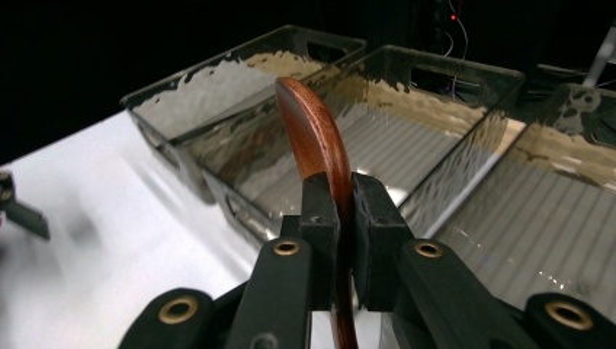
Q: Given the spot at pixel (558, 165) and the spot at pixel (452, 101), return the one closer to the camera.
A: the spot at pixel (558, 165)
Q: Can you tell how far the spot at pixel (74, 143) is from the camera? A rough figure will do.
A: It's 46 cm away.
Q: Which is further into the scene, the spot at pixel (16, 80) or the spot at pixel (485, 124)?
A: The spot at pixel (16, 80) is deeper.
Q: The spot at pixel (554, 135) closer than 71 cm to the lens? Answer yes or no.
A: yes
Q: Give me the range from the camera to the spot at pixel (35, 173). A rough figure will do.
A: Approximately 41 cm.
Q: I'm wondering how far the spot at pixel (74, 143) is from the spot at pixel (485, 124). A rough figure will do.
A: roughly 52 cm
